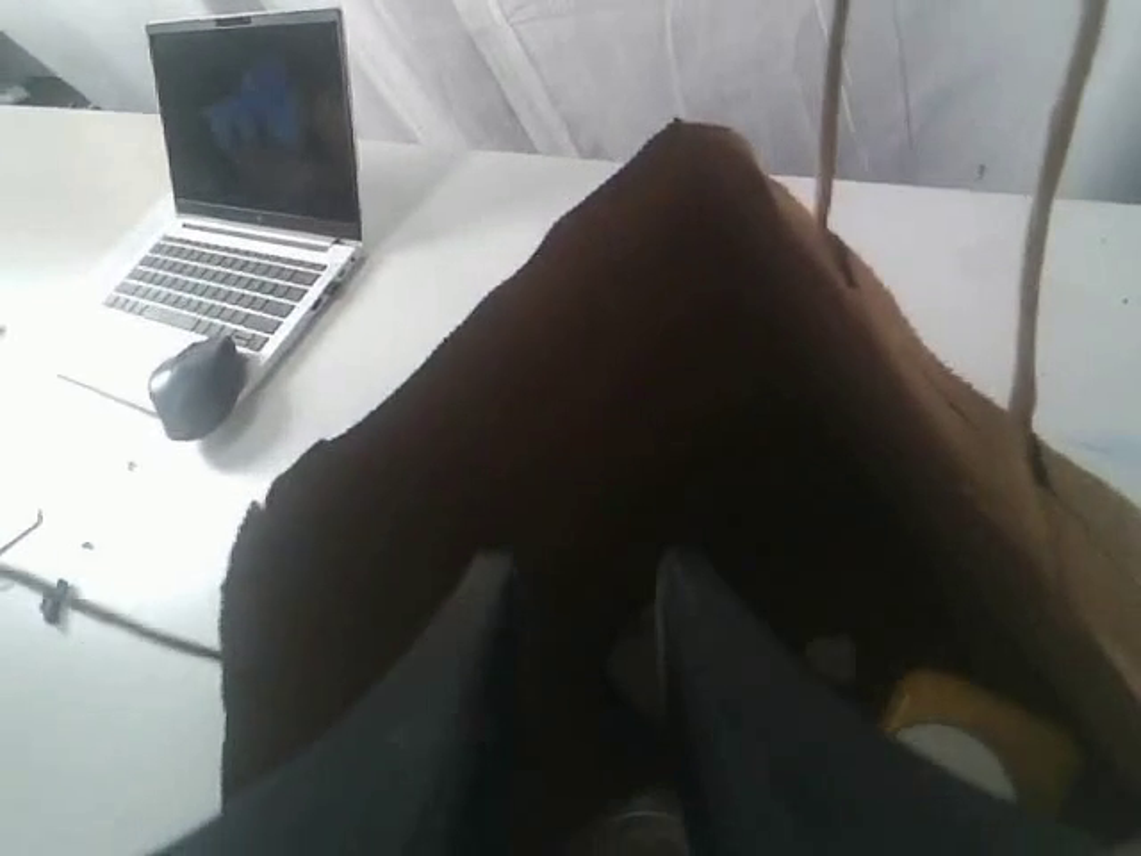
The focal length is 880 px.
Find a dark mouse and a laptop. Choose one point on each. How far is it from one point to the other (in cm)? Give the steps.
Dark mouse: pixel (197, 387), depth: about 69.3 cm
Laptop: pixel (259, 241), depth: about 85.5 cm
Gap across the image: about 14.2 cm
Depth gap = 85.5 - 69.3 = 16.2 cm
Straight-line distance = sqrt(gap across the image^2 + depth gap^2) = sqrt(14.2^2 + 16.2^2) = 21.5 cm
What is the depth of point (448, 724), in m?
0.076
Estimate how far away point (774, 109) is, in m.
0.789
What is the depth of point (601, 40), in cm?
84.5
